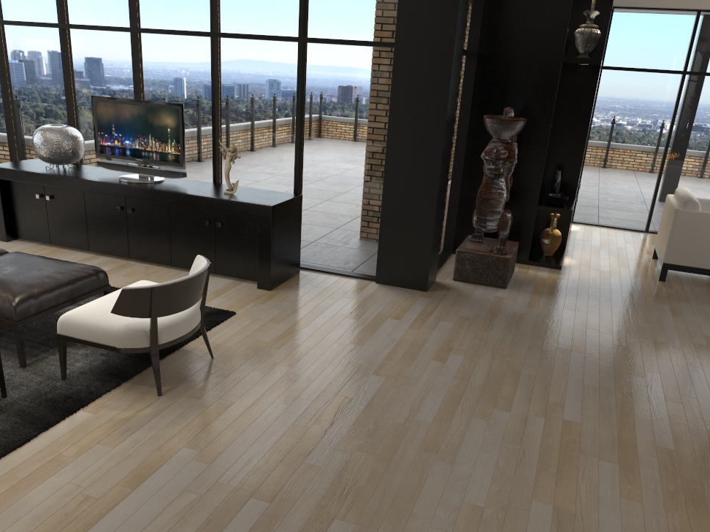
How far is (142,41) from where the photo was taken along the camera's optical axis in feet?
20.6

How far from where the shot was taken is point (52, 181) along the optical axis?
6.06m

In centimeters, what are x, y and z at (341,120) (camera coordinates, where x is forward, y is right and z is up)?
(580, -12, 127)

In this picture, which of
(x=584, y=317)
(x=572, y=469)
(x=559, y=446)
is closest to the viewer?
(x=572, y=469)

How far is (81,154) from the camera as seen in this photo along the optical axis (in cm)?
634

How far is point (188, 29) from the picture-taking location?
608cm

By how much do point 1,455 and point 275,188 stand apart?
368 centimetres

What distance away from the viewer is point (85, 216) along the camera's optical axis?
6.15m

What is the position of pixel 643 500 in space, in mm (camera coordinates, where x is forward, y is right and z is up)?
(3020, 1387, -1129)

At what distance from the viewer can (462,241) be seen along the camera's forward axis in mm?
7079

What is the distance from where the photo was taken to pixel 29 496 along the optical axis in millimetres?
2760

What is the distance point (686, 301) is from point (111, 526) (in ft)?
17.8

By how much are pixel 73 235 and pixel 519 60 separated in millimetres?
4630

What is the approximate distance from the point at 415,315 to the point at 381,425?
5.90 ft

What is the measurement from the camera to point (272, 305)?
524cm

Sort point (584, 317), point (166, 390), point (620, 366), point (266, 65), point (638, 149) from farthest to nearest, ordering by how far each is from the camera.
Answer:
point (638, 149) → point (266, 65) → point (584, 317) → point (620, 366) → point (166, 390)

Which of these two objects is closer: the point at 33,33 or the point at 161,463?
the point at 161,463

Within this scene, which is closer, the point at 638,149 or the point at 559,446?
the point at 559,446

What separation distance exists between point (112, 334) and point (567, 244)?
19.2 ft

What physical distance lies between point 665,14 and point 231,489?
8.02 meters

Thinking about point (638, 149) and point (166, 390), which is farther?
point (638, 149)

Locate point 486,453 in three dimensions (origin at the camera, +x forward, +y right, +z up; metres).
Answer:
(3.33, 0.69, -0.99)

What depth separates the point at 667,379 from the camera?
4.37 meters
